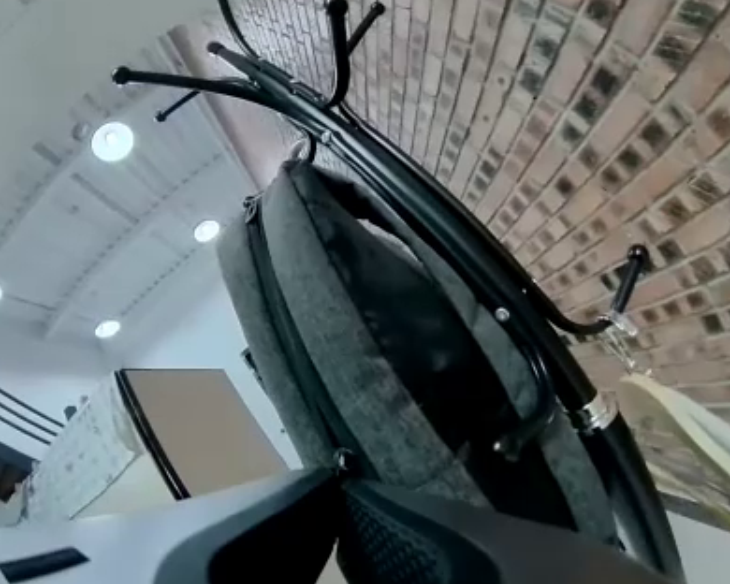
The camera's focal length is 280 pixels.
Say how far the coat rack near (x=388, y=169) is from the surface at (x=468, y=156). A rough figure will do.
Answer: The distance is about 612 millimetres.
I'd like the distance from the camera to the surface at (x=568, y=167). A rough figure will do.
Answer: The depth is 519 millimetres.
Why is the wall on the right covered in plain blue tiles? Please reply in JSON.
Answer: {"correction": "The wall on the right isn't covered in blue tiles; it is made of reddish-tan bricks with some darker ones."}
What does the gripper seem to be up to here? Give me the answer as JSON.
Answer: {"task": "hanging a bag on a rack or taking it off"}
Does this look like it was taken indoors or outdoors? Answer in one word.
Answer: Indoors
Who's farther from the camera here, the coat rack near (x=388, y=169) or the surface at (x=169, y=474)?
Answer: The surface at (x=169, y=474) sits farther back.
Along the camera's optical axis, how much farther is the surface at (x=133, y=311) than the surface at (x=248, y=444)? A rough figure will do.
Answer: Approximately 3537 millimetres.
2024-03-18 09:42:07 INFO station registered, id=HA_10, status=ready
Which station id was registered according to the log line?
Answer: HA_10
